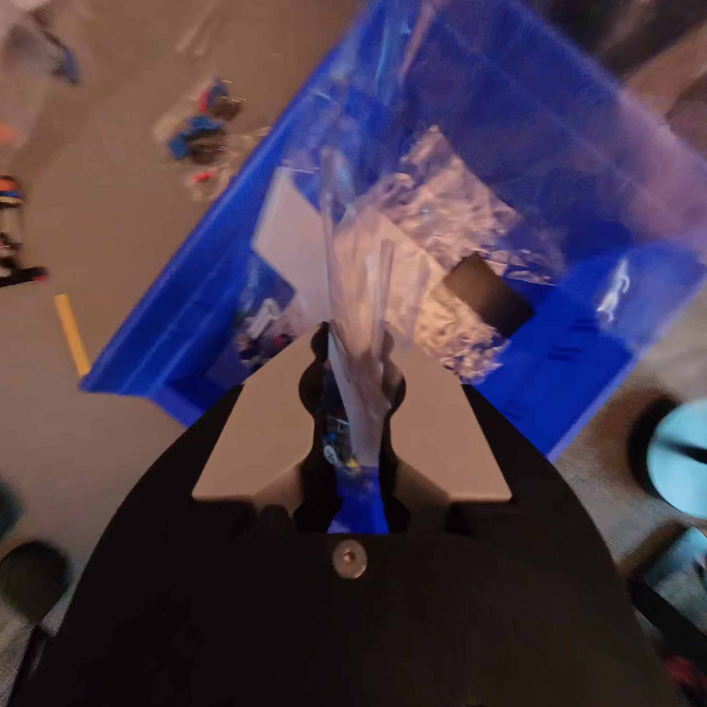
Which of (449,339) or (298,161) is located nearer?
(298,161)

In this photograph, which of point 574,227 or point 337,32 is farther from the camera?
point 337,32

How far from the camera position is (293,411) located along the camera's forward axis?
83 mm

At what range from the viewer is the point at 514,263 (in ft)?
0.779

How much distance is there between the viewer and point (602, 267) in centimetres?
20.7

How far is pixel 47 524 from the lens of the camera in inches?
10.35

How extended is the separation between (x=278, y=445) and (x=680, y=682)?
1.636 meters

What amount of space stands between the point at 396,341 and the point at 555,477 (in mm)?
65

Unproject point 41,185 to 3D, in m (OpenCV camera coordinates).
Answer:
(-0.260, -0.140, 0.247)

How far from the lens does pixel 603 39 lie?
0.458 ft

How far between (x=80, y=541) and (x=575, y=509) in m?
0.378

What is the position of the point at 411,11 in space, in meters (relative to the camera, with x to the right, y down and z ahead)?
(0.030, -0.178, 0.154)

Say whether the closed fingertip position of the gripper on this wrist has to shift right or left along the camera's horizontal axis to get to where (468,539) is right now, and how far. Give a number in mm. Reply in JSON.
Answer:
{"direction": "right", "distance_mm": 20}

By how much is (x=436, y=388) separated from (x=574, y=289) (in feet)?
0.640

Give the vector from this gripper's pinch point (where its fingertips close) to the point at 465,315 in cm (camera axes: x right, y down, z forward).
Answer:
(8.8, -1.5, 8.2)

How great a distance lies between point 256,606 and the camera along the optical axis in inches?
1.73

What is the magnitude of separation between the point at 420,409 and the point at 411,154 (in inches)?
8.57

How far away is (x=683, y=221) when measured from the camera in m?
0.163

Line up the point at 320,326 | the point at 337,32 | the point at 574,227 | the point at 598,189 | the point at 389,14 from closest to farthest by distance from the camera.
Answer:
the point at 320,326 → the point at 389,14 → the point at 598,189 → the point at 574,227 → the point at 337,32

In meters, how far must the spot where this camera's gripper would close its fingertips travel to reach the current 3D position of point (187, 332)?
0.116

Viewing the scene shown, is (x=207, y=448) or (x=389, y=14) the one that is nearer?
(x=207, y=448)

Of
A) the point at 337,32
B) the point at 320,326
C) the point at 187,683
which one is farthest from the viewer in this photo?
the point at 337,32

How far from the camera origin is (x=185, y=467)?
0.224 feet

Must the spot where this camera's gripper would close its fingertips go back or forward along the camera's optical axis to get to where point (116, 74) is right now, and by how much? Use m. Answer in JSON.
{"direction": "forward", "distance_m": 0.089}

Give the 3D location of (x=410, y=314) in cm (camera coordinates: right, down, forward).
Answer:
(4.5, -3.0, 23.1)

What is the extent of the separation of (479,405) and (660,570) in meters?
1.455

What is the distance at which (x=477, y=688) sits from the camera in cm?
3.8
